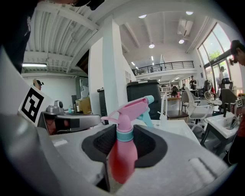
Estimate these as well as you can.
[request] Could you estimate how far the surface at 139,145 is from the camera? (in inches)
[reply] about 3.1 inches
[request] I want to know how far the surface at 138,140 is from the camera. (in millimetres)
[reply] about 83 millimetres
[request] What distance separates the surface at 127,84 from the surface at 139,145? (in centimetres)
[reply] about 83.6 centimetres
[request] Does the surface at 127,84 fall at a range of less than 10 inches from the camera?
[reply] nope
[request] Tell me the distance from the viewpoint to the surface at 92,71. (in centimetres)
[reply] about 135.3 centimetres
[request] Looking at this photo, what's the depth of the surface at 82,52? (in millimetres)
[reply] about 1354 millimetres
